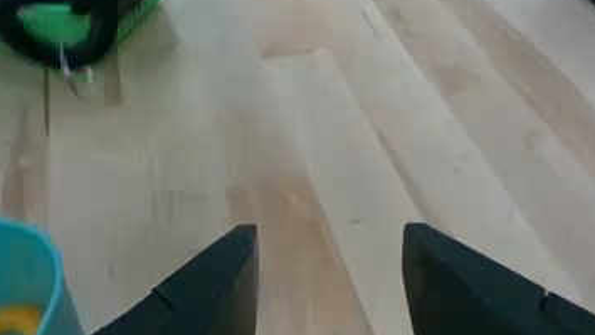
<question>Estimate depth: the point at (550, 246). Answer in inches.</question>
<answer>The camera is 9.8 in from the point at (550, 246).</answer>
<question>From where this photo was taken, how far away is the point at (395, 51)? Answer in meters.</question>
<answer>Roughly 0.341 m from the viewpoint.</answer>
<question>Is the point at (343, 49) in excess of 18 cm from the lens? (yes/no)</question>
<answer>Yes.</answer>
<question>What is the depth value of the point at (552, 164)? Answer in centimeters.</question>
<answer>The depth is 28.1 cm.</answer>
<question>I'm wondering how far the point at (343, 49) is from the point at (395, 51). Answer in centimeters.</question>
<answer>I get 3.3 cm.</answer>
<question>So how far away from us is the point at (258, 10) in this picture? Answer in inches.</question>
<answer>Maybe 14.7 in.</answer>
